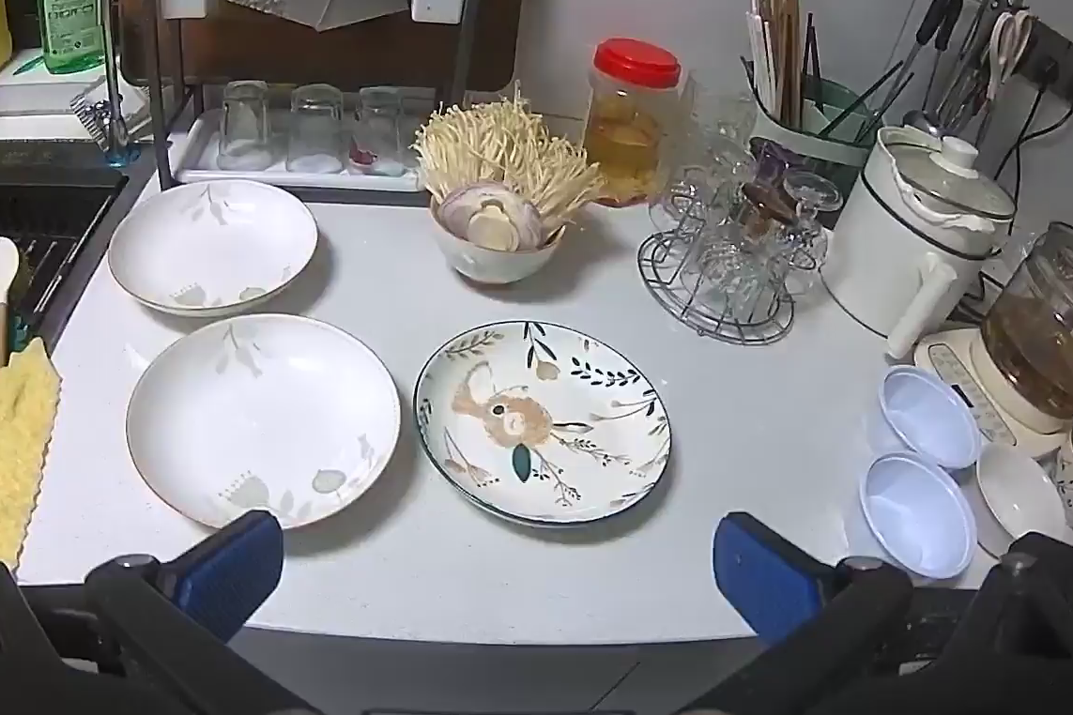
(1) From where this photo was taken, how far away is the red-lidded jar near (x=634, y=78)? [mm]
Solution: 673 millimetres.
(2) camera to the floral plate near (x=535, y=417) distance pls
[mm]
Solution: 517 millimetres.
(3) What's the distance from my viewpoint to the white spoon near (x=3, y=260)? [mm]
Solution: 603 millimetres.
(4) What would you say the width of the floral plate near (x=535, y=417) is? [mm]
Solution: 183 millimetres.
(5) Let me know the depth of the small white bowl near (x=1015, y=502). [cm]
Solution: 52.9 centimetres.
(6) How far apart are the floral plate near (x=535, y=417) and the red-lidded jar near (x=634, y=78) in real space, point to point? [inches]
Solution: 15.0 inches.
